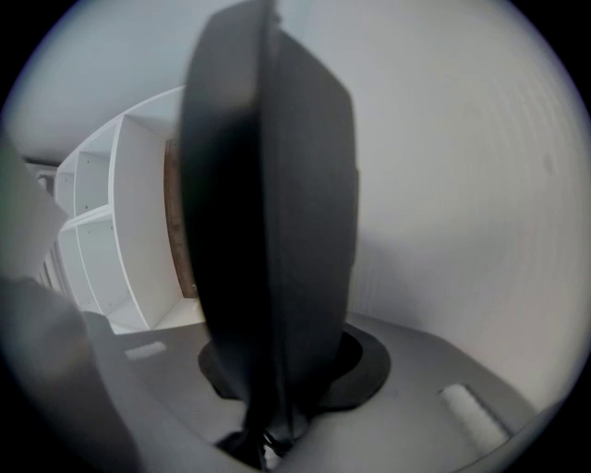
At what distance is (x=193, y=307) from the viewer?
440 mm

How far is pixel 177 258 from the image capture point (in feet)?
1.75

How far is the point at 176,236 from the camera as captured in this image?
1.702 ft
